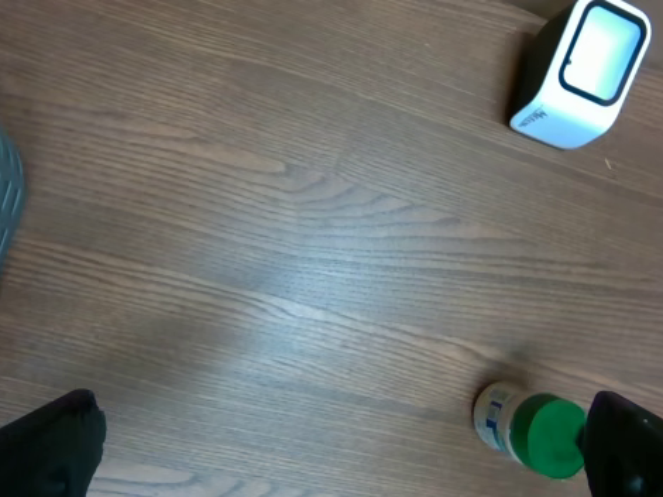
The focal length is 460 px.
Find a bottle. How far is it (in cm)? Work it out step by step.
Location: (529, 422)
Endpoints: (518, 460), (545, 393)
Apparent size = sqrt((545 - 518)**2 + (460 - 393)**2) = 72 px
Physical size ~ 6.0 cm
Distance from the camera = focal length * physical size / apparent size = 460 * 6.0 / 72 = 38.3 cm
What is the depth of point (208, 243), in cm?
40.6
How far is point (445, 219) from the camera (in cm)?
46.4
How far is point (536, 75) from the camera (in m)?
0.455
